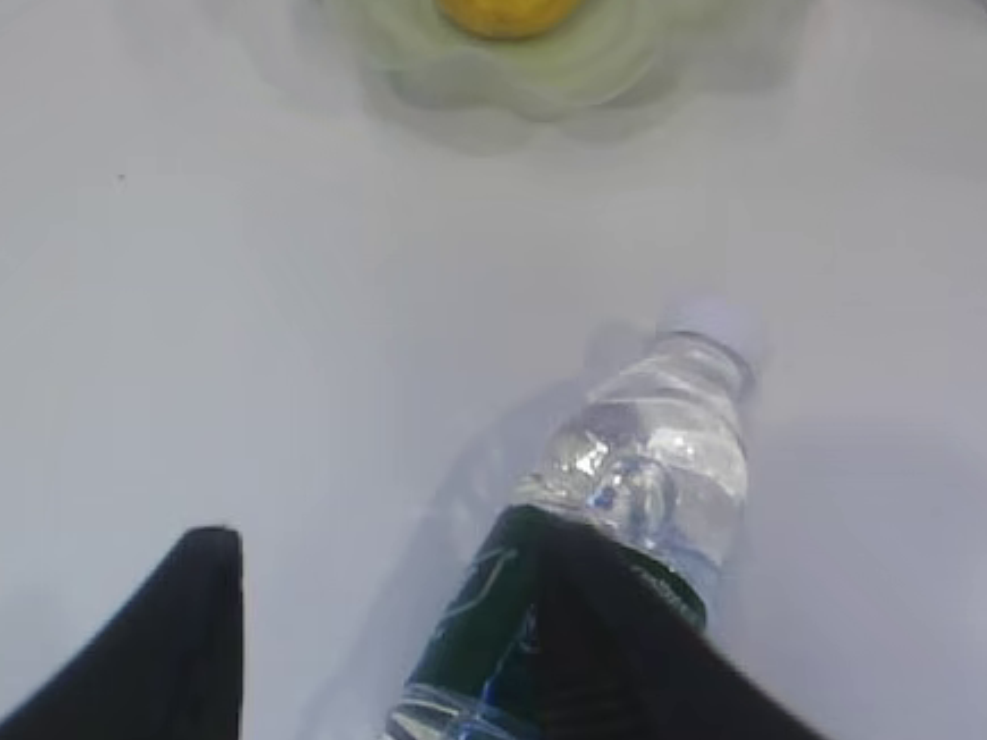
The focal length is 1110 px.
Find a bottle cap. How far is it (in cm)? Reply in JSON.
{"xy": [713, 316], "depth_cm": 33.2}
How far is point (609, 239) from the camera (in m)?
0.402
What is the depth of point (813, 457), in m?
0.351
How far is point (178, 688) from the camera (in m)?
0.087
